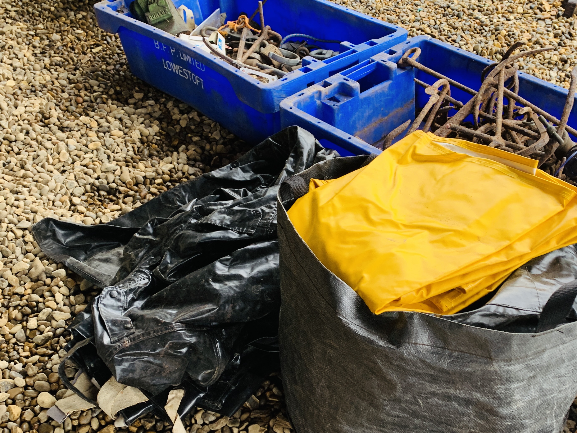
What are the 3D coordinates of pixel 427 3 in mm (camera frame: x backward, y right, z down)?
(-4197, 996, -1514)

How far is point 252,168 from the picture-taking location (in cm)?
239

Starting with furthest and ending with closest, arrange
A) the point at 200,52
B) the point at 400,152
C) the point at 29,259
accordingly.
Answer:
the point at 200,52, the point at 29,259, the point at 400,152

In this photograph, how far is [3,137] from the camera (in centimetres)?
299

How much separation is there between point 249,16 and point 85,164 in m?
1.55

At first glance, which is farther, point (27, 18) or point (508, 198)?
point (27, 18)

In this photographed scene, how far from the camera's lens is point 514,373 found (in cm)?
119

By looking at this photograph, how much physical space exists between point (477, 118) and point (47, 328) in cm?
184

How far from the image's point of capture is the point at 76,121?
314 cm

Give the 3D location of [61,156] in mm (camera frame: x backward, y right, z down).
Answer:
(-2894, -1108, -290)

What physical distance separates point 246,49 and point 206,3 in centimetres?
57

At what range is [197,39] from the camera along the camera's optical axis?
10.2 feet

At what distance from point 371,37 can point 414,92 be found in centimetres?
46

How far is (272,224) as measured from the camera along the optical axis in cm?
198

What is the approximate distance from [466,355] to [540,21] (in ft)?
11.4

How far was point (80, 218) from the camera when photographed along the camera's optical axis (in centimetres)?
255

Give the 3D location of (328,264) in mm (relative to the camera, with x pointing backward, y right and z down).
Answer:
(-1325, 93, 110)

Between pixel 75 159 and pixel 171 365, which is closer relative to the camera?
pixel 171 365

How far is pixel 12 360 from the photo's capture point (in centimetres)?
199

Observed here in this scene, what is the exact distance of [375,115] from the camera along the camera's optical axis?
8.79 feet

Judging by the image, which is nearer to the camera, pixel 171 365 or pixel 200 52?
pixel 171 365

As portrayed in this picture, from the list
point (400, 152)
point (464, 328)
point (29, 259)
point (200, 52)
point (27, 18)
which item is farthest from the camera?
point (27, 18)

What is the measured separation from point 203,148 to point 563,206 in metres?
1.97
